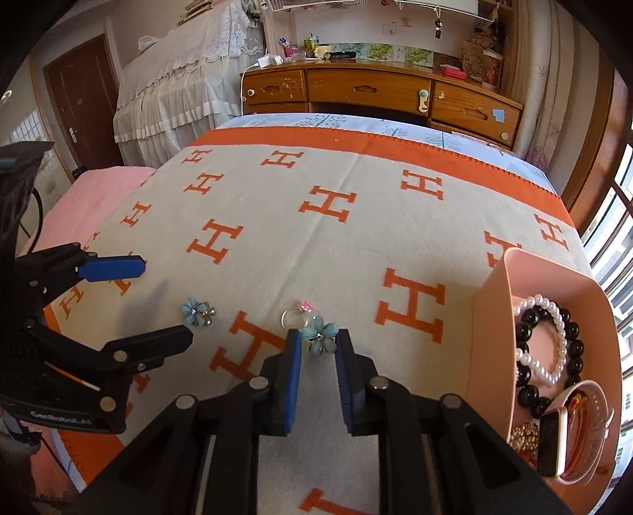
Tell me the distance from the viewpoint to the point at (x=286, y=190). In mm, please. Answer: Somewhere near 238 mm.
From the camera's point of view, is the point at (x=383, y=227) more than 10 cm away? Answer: yes
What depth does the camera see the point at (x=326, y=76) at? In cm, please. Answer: About 71 cm.
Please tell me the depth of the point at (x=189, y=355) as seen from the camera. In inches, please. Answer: It's 6 in away.
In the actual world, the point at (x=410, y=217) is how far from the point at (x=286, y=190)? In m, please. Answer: Roughly 0.12 m in a straight line.
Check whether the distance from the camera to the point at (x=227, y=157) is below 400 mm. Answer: yes
